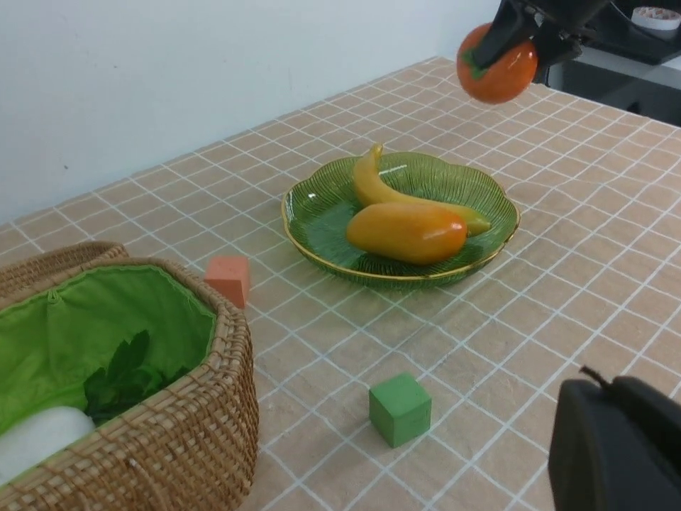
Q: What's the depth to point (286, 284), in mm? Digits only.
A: 667
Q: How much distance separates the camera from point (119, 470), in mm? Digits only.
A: 344
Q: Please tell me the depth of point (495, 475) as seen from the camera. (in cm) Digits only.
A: 47.1
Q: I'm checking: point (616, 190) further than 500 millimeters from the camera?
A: Yes
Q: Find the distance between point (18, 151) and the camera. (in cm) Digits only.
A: 74.1
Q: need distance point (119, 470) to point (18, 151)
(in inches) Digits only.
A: 20.6
